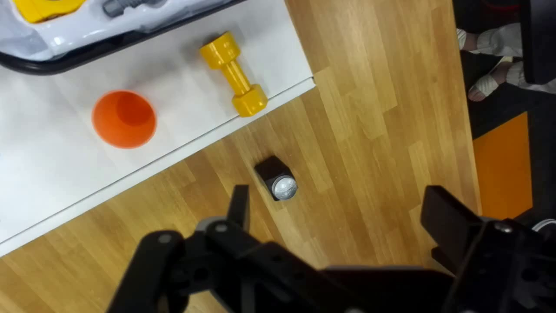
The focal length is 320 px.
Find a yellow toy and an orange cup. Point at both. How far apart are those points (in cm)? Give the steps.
Yellow toy: at (220, 52), depth ~ 24.6 cm
Orange cup: at (124, 116), depth ~ 26.2 cm
Offset in the image plane ~ 9.5 cm
Depth offset = 26.2 - 24.6 = 1.6 cm
Straight-line distance = sqrt(offset in the image plane**2 + depth offset**2) = sqrt(9.5**2 + 1.6**2) = 9.6 cm
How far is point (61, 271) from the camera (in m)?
0.40
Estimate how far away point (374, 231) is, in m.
0.55
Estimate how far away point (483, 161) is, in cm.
182.2
